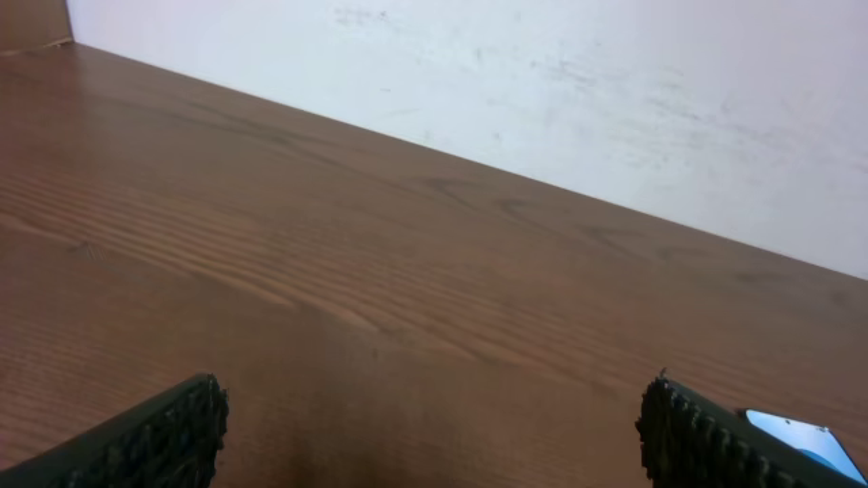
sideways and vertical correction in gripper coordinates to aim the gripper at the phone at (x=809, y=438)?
0.277 m to the right, then 0.200 m down.

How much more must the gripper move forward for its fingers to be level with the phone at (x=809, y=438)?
About 0.158 m.

